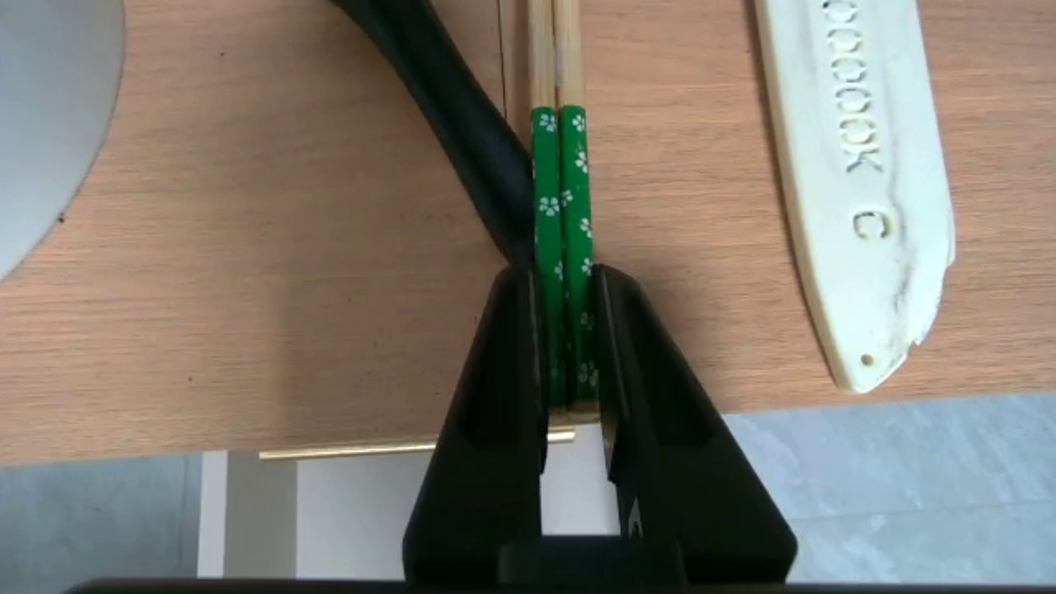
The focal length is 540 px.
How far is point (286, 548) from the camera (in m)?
0.470
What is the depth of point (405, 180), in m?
0.164
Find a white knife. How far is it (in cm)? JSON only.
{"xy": [867, 182], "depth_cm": 15.8}
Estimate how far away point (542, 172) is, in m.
0.152
